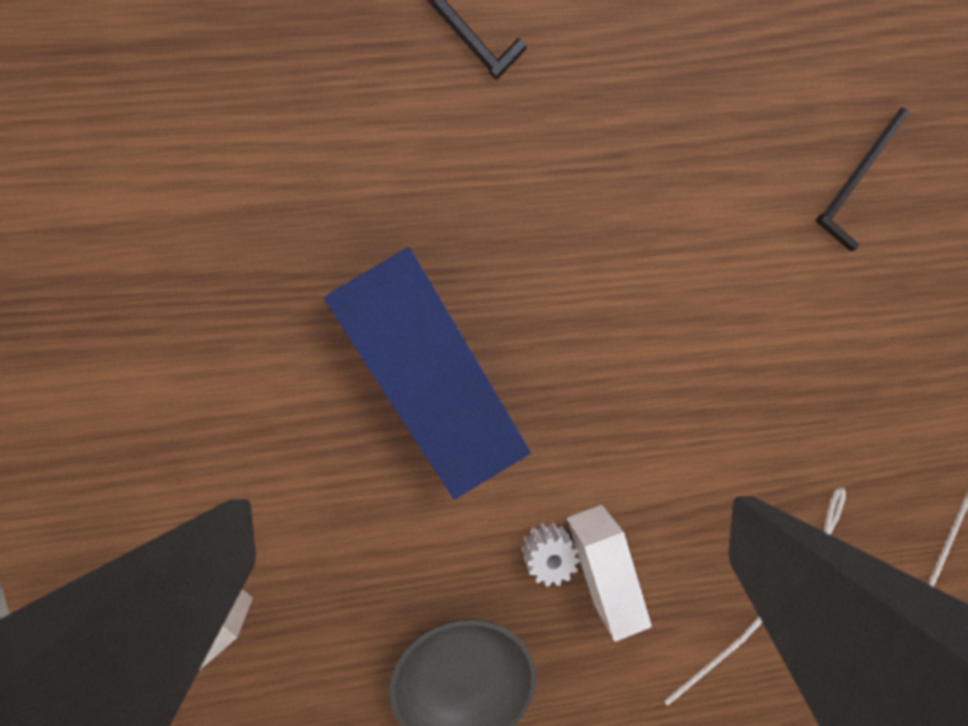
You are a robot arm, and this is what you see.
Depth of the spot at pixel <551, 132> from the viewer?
29.9 centimetres
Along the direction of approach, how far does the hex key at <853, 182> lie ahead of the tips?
21.8 centimetres
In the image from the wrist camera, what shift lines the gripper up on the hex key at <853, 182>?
right: 19.5 centimetres, up: 8.6 centimetres
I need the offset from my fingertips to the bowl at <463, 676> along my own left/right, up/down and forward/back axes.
left: 1.5 centimetres, down: 19.1 centimetres, forward: 17.9 centimetres
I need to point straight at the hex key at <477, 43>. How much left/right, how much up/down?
left: 0.6 centimetres, up: 14.7 centimetres
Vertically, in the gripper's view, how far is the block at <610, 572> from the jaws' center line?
down: 11.3 centimetres
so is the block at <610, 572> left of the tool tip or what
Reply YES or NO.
NO
